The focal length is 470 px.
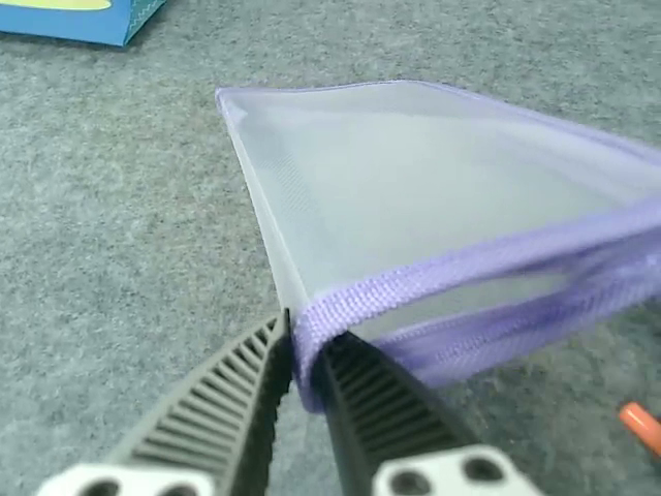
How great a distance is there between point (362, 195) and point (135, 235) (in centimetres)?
12.7

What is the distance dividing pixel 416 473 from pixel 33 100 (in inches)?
13.91

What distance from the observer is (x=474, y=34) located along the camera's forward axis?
333 millimetres

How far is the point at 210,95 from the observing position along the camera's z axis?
12.29 inches

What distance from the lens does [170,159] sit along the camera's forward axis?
28.3cm

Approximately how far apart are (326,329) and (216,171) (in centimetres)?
19.5

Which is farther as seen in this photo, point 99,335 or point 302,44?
point 302,44

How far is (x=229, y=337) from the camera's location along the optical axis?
0.220 meters

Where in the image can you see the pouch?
(434, 206)

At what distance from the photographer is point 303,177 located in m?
0.223

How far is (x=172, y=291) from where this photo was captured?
0.235 meters

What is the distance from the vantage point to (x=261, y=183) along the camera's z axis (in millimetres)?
221

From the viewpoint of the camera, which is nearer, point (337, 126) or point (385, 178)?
point (385, 178)

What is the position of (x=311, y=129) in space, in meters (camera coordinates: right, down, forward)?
(-0.009, -0.065, 0.255)

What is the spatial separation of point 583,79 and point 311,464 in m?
0.284

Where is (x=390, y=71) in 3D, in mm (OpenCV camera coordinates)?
(42, -119, 315)

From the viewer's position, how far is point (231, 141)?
289 mm

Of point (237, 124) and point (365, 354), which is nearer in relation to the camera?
point (365, 354)
